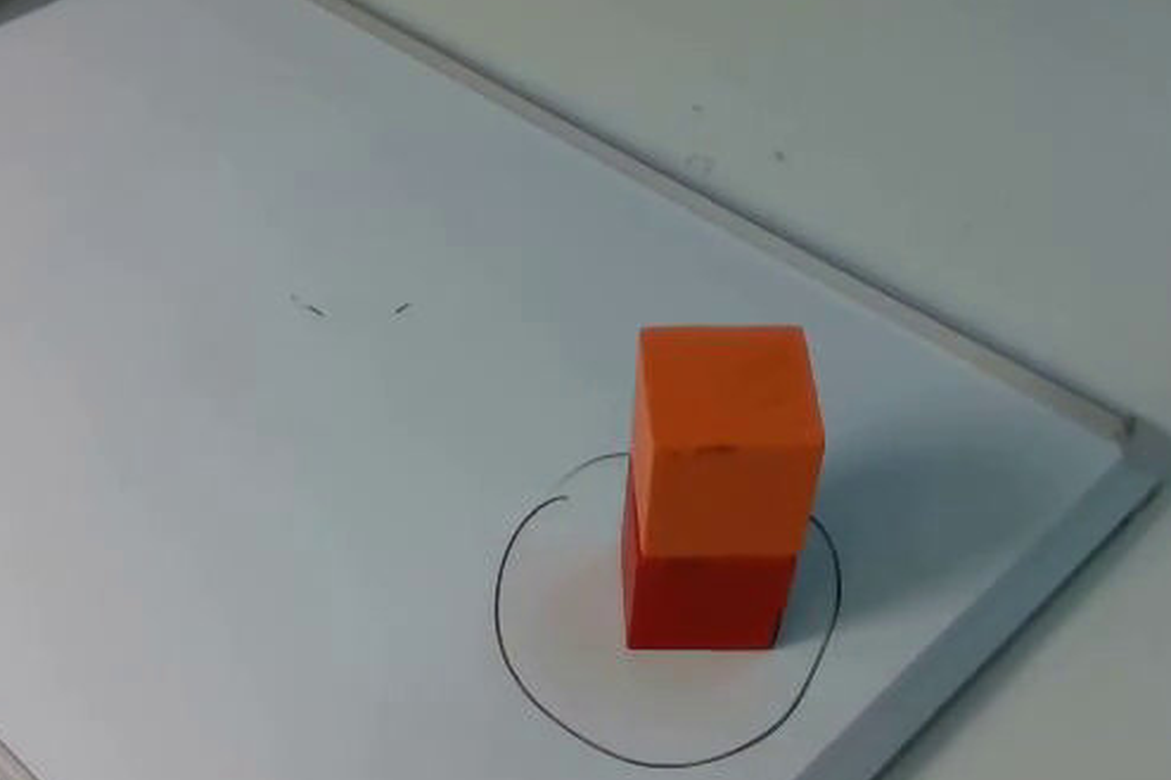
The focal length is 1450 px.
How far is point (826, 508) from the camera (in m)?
0.531
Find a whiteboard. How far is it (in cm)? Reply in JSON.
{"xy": [219, 330], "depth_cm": 59.3}
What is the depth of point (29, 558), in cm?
51.5
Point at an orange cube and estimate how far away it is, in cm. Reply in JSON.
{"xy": [726, 401], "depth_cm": 42.1}
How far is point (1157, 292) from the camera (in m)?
0.619
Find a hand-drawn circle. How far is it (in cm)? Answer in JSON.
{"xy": [736, 745], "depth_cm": 46.5}
